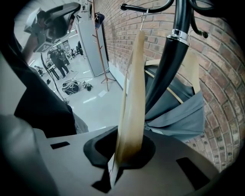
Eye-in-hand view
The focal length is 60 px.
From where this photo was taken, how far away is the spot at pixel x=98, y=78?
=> Close to 164.2 centimeters.
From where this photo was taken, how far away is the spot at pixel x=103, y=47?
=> Close to 119.6 centimeters.
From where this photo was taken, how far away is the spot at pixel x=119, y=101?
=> Close to 115.4 centimeters.
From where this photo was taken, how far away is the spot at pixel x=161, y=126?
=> Close to 27.7 centimeters.
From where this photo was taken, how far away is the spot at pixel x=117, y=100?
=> Close to 116.5 centimeters.
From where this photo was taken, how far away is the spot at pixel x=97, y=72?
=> Close to 162.3 centimeters.
